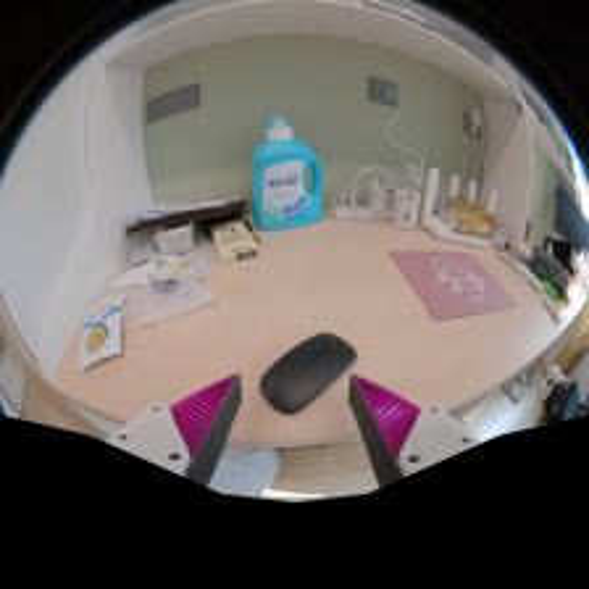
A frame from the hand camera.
Input: Test: the small dark mouse at 293,382 width greater than 9 cm?
Output: no
Input: closest to cam between the small dark mouse at 293,382 and the blue bottle at 280,198?
Output: Measured from the camera, the closer of the small dark mouse at 293,382 and the blue bottle at 280,198 is the small dark mouse.
